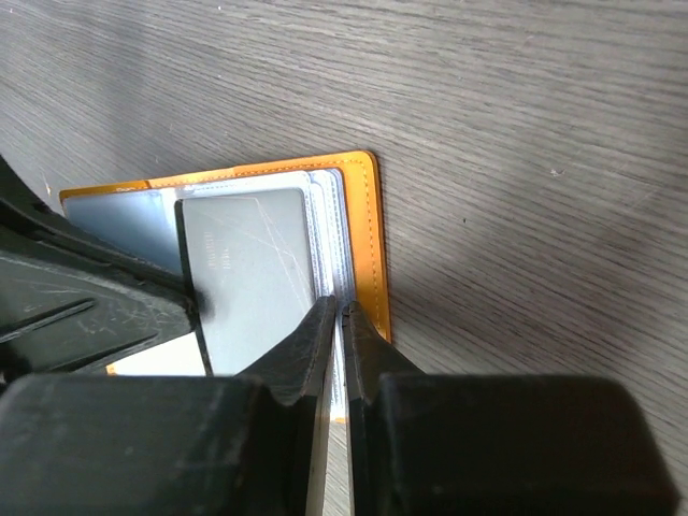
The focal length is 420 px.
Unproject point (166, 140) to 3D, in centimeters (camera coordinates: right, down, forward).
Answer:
(-9.0, -5.9, 21.0)

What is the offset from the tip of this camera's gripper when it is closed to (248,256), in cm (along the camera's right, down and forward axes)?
(-3.4, -1.8, 1.0)

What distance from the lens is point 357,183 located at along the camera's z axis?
139mm

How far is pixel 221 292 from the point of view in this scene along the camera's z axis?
6.66 inches

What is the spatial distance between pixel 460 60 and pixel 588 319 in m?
0.08

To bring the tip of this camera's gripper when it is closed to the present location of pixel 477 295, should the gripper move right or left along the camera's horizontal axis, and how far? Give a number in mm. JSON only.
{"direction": "right", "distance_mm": 42}

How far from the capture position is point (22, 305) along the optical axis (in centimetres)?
14.9

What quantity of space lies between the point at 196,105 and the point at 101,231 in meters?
0.07

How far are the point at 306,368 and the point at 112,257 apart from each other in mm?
116

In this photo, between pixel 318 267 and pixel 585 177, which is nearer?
pixel 585 177

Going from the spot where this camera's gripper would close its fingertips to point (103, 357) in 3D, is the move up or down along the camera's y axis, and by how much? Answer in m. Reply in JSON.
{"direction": "down", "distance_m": 0.020}

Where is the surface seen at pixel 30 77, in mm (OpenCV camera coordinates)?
(-228, -130, 301)

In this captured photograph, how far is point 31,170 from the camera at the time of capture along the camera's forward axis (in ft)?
1.10

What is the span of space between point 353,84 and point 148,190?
3.99 inches

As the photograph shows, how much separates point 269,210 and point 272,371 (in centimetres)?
8.1

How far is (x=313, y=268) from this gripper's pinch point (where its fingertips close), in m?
0.02

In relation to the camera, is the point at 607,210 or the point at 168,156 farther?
the point at 168,156

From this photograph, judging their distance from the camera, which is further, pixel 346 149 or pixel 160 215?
pixel 160 215

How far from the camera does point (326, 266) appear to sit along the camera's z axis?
0.15 m

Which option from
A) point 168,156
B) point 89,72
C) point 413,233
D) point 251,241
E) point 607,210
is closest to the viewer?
point 607,210

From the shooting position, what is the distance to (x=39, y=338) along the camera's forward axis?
15.5 cm

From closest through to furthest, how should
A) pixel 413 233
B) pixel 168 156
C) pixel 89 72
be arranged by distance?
1. pixel 413 233
2. pixel 168 156
3. pixel 89 72

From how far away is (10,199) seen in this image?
16.2 cm

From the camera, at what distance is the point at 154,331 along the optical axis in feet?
0.52

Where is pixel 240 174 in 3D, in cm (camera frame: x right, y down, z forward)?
(-4.1, -3.2, 16.5)

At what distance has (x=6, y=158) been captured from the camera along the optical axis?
0.37m

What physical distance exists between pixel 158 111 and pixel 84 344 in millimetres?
119
